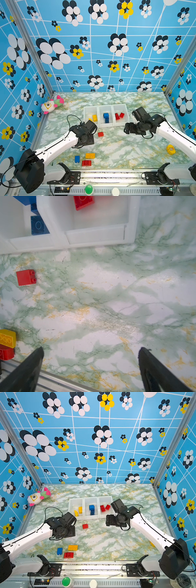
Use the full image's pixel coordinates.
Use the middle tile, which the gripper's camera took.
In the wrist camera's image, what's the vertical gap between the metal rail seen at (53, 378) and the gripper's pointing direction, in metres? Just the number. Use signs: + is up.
-0.234
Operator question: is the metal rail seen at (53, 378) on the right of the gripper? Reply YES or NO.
NO.
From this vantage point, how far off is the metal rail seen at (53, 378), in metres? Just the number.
0.289
